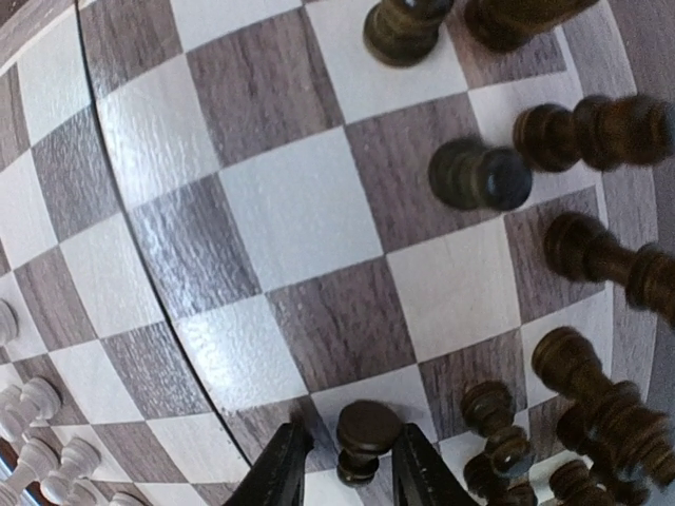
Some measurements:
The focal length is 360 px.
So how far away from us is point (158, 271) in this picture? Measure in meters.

approximately 0.083 meters

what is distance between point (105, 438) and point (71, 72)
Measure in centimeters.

approximately 12.2 centimeters

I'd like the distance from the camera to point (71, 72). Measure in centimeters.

approximately 7.0 centimeters

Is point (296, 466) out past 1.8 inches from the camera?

yes

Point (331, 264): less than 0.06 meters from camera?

no

